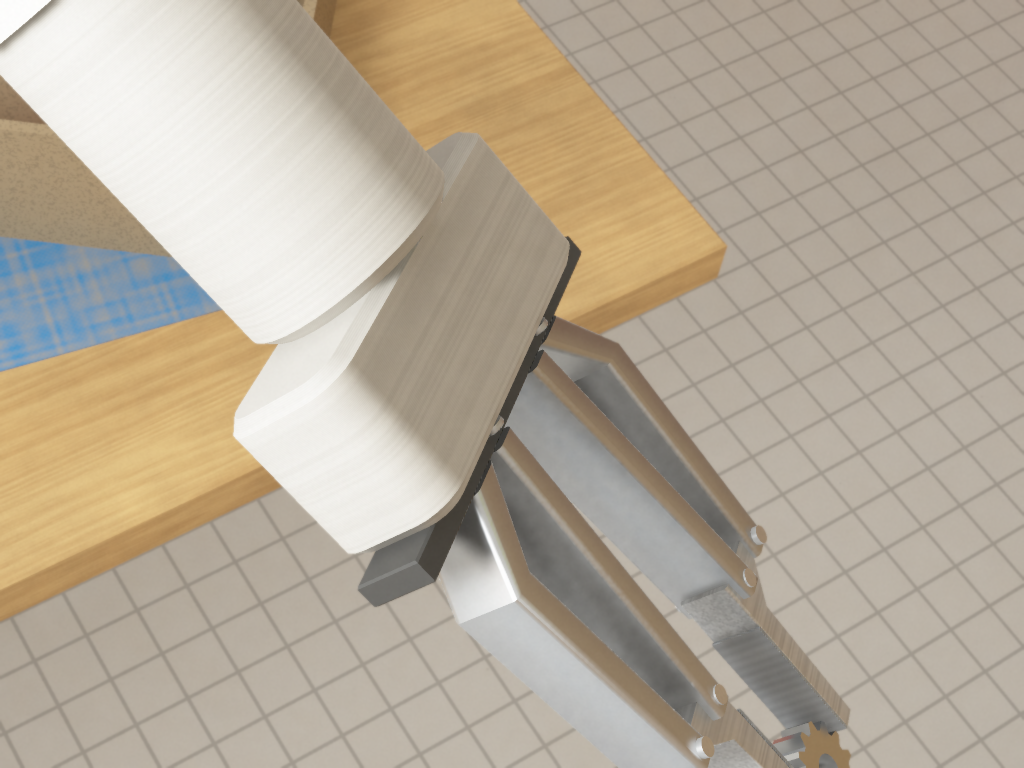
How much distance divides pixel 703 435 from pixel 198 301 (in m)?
1.122

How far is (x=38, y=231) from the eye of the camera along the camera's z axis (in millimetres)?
806

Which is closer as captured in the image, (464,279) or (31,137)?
(464,279)

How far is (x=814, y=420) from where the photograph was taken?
1.891 m

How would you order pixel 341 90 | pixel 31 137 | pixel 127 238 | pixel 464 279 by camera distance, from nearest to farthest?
pixel 341 90
pixel 464 279
pixel 31 137
pixel 127 238

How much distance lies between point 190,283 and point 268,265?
48.6 cm

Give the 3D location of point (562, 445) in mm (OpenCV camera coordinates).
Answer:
(11, 14, 390)

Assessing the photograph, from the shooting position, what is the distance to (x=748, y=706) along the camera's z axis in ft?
5.559

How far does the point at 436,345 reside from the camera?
343 millimetres

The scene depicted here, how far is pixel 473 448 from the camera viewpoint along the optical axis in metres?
0.339

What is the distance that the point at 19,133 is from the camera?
75.2 cm

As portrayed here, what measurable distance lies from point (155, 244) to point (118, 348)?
55 millimetres

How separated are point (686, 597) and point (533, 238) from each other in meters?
0.095

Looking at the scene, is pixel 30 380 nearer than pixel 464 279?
No

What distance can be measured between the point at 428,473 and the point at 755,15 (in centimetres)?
199.3

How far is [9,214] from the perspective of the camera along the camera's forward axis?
2.617 ft

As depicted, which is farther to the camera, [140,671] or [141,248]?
[140,671]

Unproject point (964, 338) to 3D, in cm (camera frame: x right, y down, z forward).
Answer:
(50.8, -5.1, 197.4)

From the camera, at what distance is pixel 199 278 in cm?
34.4

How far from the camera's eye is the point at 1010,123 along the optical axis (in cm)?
217.1

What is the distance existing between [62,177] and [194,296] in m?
0.079

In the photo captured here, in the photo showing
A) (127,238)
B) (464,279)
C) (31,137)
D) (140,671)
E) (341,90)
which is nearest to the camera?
(341,90)

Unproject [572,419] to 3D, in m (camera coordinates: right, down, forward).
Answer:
(0.013, 0.008, 0.384)
